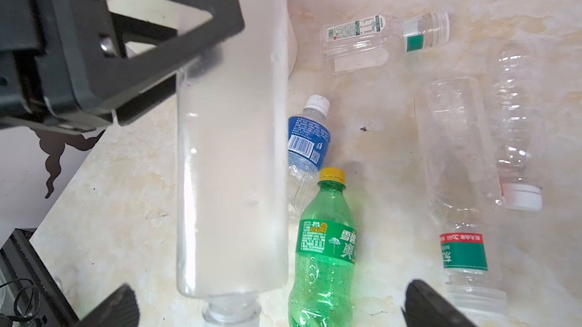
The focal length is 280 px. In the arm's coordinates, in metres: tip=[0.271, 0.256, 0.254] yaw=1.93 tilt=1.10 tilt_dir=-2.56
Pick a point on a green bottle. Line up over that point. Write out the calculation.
Green bottle: at (321, 304)
Spot straight below the gripper: (363, 322)
Error right in the image ~ -0.028 m
Error up in the image ~ 0.011 m
Image right, in the arm's axes = (cos(yaw), sin(yaw)) = (cos(1.93), sin(1.93)) = (-0.352, 0.936)
Image up, in the arm's axes = (-sin(yaw), cos(yaw)) = (-0.936, -0.352)
Move = error right * image right + error up * image up = -0.028 * (-0.352, 0.936) + 0.011 * (-0.936, -0.352) = (0.000, -0.030) m
New position = tip + move = (0.271, 0.256) + (0.000, -0.030) = (0.271, 0.226) m
Distance to move = sqrt(0.000**2 + (-0.030)**2) = 0.030 m
Lined up before the move (within 0.02 m)? 0.030 >= 0.02, so no
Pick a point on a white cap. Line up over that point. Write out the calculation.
White cap: at (521, 195)
Spot straight below the gripper: (363, 322)
Error right in the image ~ 0.166 m
Error up in the image ~ 0.092 m
Image right, in the arm's axes = (cos(yaw), sin(yaw)) = (cos(1.93), sin(1.93)) = (-0.352, 0.936)
Image up, in the arm's axes = (-sin(yaw), cos(yaw)) = (-0.936, -0.352)
Move = error right * image right + error up * image up = 0.166 * (-0.352, 0.936) + 0.092 * (-0.936, -0.352) = (-0.145, 0.123) m
New position = tip + move = (0.271, 0.256) + (-0.145, 0.123) = (0.126, 0.379) m
Distance to move = sqrt((-0.145)**2 + 0.123**2) = 0.190 m
Lined up before the move (within 0.02 m)? 0.190 >= 0.02, so no
